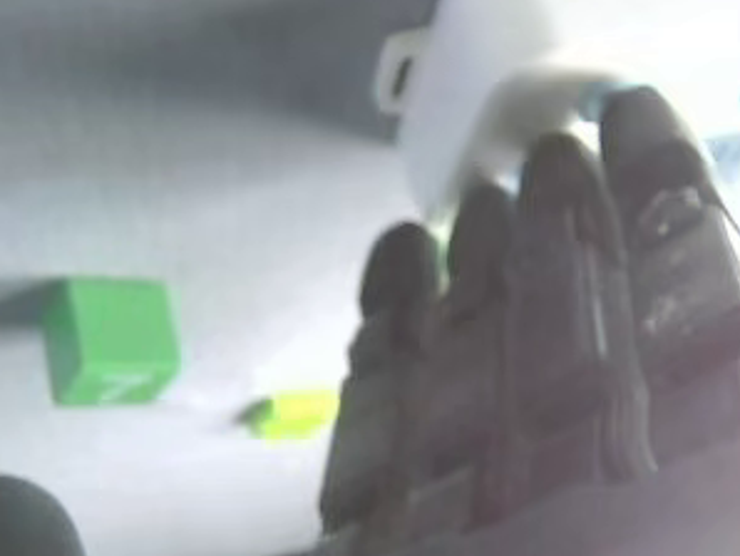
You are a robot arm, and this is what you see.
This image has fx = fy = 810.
Operator: Tell me the distance from the camera to the spot at pixel column 130, row 174.
Robot: Approximately 21.6 cm
Operator: What's the depth to the spot at pixel column 284, row 95?
Robot: Approximately 20.5 cm
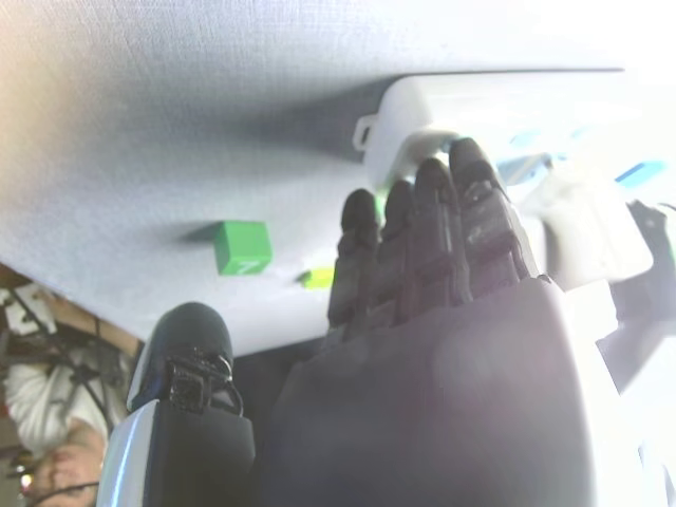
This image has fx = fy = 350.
Operator: Tell me the distance from the camera to the spot at pixel column 160, row 126.
Robot: Approximately 15.5 cm
Operator: What's the depth to the spot at pixel column 502, row 40?
Robot: Approximately 16.6 cm
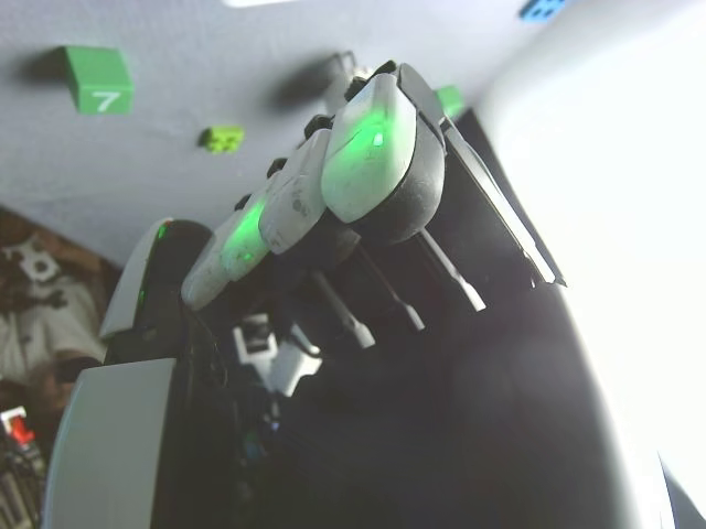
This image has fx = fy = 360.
Operator: Tell me the distance from the camera to the spot at pixel column 74, row 165.
Robot: Approximately 35.0 cm
Operator: What's the depth to the spot at pixel column 221, row 20?
Robot: Approximately 25.4 cm
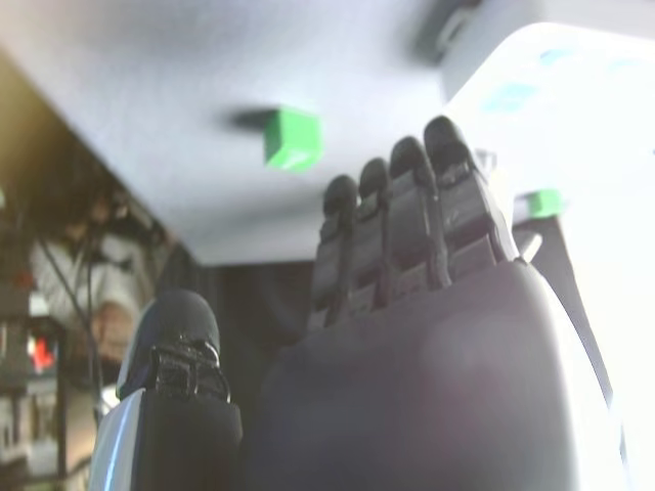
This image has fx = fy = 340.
Operator: Tell me the distance from the camera to the spot at pixel column 374, row 38.
Robot: Approximately 18.4 cm
Operator: What's the depth to the spot at pixel column 318, row 45?
Robot: Approximately 18.4 cm
